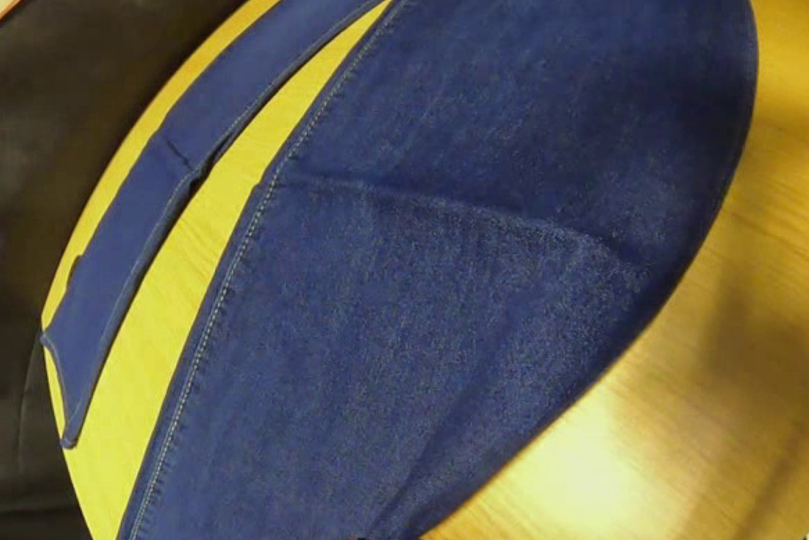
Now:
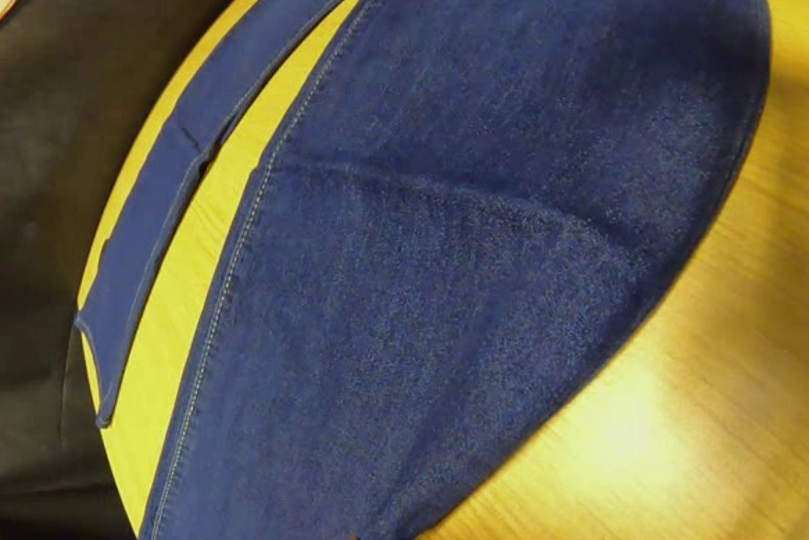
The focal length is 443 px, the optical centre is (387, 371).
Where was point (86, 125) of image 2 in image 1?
[69, 135]
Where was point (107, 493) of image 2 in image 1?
[68, 515]
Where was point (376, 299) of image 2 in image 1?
[384, 321]
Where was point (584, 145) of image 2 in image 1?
[594, 181]
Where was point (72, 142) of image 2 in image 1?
[54, 151]
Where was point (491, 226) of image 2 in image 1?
[504, 254]
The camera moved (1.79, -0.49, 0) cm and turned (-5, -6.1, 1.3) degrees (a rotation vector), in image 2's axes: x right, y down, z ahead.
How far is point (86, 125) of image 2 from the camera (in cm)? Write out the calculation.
In image 1: (69, 135)
Lens distortion: too large to triangulate
Estimated depth ~ 42.3 cm
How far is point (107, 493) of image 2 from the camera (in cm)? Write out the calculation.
In image 1: (68, 515)
Lens distortion: too large to triangulate
Estimated depth ~ 73.6 cm
